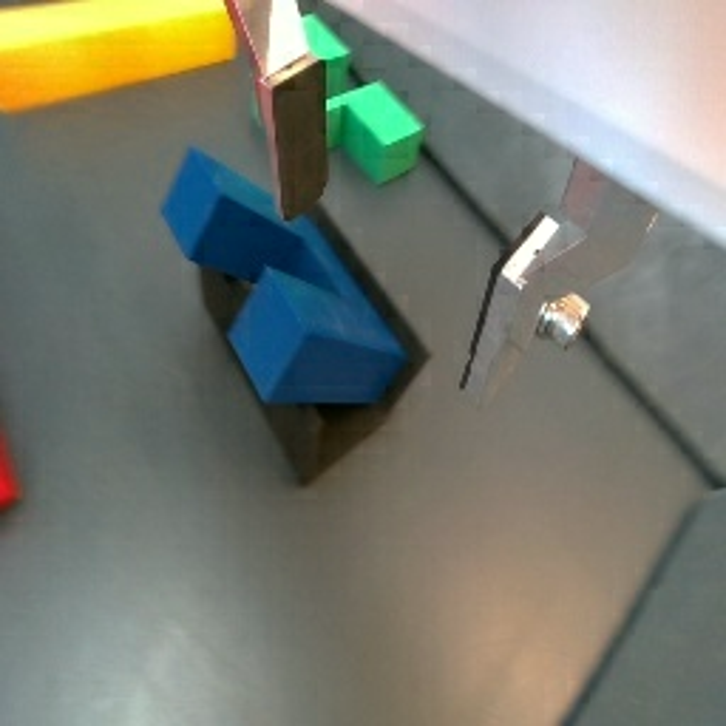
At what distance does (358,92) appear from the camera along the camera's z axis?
1.255ft

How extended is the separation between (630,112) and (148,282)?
285mm

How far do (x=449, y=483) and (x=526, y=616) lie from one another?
0.07 metres

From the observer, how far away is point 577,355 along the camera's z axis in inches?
12.92

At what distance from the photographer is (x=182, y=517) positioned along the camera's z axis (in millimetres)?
225

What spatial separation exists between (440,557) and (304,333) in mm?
128

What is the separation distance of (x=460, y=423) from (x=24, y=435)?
0.24m

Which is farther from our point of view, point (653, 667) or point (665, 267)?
point (665, 267)

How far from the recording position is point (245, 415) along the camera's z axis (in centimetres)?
25.8

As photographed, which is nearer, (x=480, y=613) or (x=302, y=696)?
(x=302, y=696)

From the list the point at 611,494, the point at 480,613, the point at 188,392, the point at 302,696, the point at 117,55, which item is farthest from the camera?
the point at 117,55

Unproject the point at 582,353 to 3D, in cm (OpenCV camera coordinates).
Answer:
(17.1, -0.7, 33.1)

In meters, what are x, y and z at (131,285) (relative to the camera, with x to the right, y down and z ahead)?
(-0.144, -0.039, 0.285)

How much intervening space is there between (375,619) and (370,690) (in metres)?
0.02

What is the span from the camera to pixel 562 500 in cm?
27.0

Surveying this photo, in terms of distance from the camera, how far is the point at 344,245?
28.5 cm

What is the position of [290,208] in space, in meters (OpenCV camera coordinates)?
(-0.025, -0.046, 0.171)

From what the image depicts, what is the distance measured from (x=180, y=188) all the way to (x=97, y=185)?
151 millimetres

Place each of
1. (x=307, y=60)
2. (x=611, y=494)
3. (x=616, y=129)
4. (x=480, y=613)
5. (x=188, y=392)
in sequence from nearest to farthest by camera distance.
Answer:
(x=616, y=129), (x=307, y=60), (x=480, y=613), (x=188, y=392), (x=611, y=494)

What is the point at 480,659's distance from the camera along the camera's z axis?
0.22 meters

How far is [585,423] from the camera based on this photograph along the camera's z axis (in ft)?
0.99

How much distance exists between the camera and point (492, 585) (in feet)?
0.78

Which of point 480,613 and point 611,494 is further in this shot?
point 611,494
